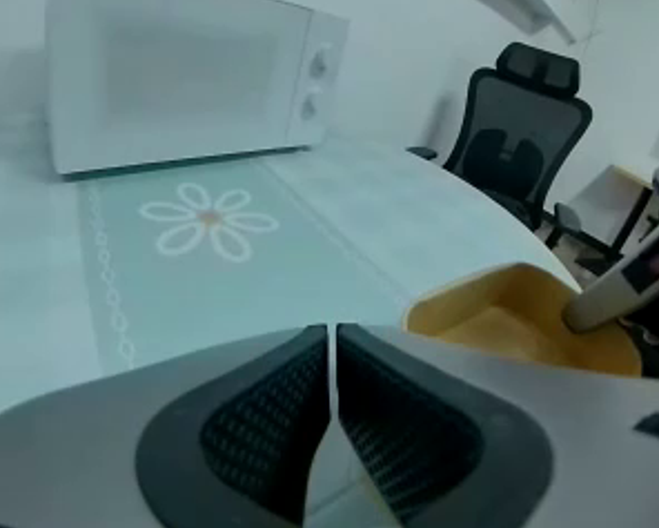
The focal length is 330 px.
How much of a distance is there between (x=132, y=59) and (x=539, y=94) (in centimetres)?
140.9

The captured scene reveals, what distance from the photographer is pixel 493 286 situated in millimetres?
246

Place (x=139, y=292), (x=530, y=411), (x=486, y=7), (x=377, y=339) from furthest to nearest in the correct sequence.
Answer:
(x=486, y=7), (x=139, y=292), (x=377, y=339), (x=530, y=411)

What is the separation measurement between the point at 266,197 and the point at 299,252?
0.388 ft

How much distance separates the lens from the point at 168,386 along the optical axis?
0.079m

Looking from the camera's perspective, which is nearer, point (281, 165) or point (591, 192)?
point (281, 165)

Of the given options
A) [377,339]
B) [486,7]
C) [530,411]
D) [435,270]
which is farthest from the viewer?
[486,7]

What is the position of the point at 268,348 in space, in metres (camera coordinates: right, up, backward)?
(-0.018, -0.025, -0.101)

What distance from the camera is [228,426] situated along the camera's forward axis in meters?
0.075

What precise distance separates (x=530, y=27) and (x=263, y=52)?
2.076m

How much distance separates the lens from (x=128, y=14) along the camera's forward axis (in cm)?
26.0

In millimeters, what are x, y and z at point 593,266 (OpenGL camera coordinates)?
(1926, -126, -2173)

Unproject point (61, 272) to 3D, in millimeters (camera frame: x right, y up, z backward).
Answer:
(-233, -21, -256)

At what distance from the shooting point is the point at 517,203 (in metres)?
1.233

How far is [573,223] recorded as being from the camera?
0.941 meters

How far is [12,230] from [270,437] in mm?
353

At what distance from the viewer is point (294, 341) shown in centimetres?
10.6

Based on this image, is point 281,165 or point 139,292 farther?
point 281,165

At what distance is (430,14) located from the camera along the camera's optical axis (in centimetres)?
100.8

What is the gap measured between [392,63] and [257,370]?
1246 mm

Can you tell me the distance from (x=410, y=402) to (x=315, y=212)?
376 mm

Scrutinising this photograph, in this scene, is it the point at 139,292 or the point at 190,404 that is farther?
the point at 139,292

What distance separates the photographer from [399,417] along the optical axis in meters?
0.089
